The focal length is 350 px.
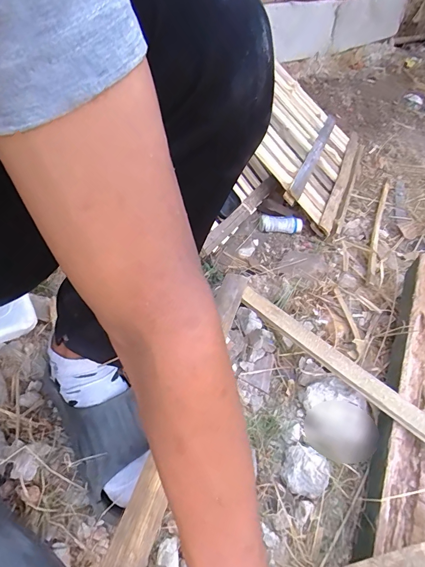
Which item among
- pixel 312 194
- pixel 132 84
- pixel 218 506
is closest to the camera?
pixel 132 84

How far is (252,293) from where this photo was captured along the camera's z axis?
0.540 meters

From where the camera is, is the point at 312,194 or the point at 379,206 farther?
the point at 379,206

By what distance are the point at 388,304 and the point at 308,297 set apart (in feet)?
0.492

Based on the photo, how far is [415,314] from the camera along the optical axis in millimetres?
514

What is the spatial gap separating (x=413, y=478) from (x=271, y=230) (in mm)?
501

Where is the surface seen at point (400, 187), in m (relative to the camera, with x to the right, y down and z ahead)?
(0.506, -0.258, 0.937)

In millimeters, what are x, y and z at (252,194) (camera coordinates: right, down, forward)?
(87, -196, 769)

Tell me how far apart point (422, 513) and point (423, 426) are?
8.7cm

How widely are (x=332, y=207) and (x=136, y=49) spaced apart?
0.705 meters

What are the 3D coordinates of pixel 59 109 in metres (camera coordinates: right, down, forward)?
(-0.058, -0.065, 0.131)

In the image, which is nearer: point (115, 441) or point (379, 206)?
point (115, 441)

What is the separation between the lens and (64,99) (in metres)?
0.130

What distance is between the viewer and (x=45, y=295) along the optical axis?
60.9 cm

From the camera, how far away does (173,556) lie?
1.190 feet

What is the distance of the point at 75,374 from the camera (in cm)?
41.4

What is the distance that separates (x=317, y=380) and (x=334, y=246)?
347 millimetres

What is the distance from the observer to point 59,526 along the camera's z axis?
37.4 cm

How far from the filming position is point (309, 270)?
648 millimetres

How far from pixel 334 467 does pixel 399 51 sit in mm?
2119

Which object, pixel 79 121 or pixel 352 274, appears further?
pixel 352 274

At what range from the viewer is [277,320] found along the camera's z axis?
0.503 meters

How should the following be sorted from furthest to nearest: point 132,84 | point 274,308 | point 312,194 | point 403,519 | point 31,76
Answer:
point 312,194 → point 274,308 → point 403,519 → point 132,84 → point 31,76
